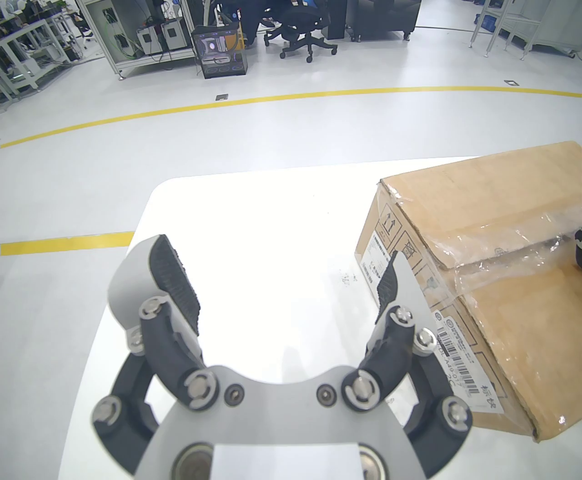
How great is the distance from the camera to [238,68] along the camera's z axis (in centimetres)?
228.1

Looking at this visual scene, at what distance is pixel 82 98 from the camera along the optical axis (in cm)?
234.3

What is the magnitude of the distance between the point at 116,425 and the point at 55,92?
14.597 feet

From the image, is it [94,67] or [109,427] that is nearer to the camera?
[109,427]

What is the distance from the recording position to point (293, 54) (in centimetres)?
253.5

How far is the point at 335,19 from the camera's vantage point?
2.583 m

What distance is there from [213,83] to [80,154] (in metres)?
1.449

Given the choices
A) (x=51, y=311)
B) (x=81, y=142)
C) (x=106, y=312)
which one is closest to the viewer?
(x=106, y=312)

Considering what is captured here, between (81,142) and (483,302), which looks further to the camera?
(81,142)

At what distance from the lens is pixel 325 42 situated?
269.0 centimetres

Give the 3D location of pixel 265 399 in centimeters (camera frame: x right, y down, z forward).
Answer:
(-0.5, 4.3, 5.8)

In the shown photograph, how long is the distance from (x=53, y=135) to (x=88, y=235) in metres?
1.631

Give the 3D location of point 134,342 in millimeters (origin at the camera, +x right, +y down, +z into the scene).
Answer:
(-59, 40, 84)

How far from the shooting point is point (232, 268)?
1.233 feet

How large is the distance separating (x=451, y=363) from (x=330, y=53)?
10.992 feet

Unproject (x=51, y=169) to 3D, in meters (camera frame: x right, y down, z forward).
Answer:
(-1.880, -0.593, 1.622)

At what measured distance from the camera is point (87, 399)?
28.2cm

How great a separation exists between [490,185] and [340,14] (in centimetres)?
368.6

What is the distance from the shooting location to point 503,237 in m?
0.190

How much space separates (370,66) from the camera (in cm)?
225.0

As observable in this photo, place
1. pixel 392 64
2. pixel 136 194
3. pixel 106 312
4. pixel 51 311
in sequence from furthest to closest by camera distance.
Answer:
pixel 392 64
pixel 136 194
pixel 51 311
pixel 106 312

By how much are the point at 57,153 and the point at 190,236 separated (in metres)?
2.333

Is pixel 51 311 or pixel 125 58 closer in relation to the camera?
pixel 51 311
